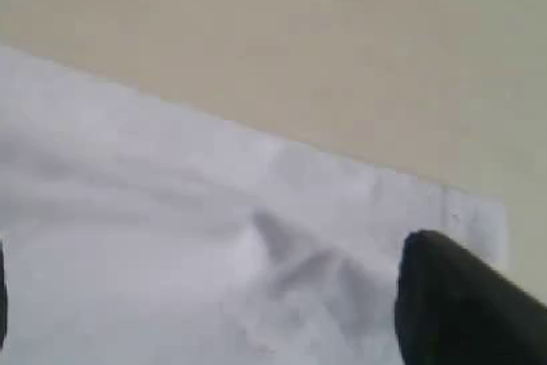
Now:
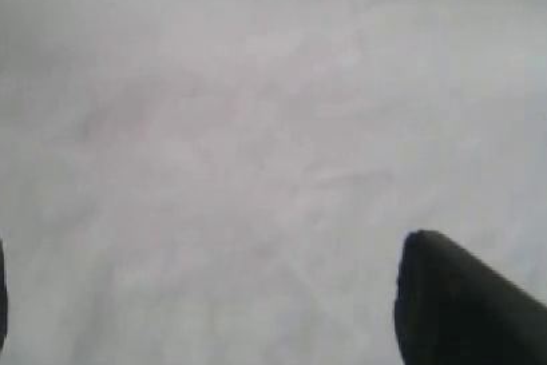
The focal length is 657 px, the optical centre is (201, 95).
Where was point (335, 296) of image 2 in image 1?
out of view
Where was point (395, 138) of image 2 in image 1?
[109, 326]
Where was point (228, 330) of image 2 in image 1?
out of view
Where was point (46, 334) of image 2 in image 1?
out of view
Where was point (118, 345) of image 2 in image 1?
out of view
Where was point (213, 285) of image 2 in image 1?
out of view
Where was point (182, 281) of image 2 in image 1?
out of view
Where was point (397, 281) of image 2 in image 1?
on the gripper
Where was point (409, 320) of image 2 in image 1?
on the gripper
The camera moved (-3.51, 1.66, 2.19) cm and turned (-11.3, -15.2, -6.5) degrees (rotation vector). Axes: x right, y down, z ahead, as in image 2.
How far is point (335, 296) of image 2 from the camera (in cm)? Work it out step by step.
In image 1: out of view, so can't triangulate
Estimated depth ≈ 19.5 cm
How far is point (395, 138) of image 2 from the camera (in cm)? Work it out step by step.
In image 1: (109, 326)
Lens distortion: small
With the camera's turn undone = (109, 326) rotated by (11.3, 15.2, 6.5) degrees = (268, 185)
Parallax in x = 268 - 395 = -127 px
Pixels from centre = 268 - 201 = 67 px
Depth = (focal length × move right - pixels from centre × move ahead) / parallax = (657 × (-3.51) - 67 × 2.19) / (-127) = (-2306.07 - 146.73) / (-127) = -2452.8 / (-127) = 19.3 cm
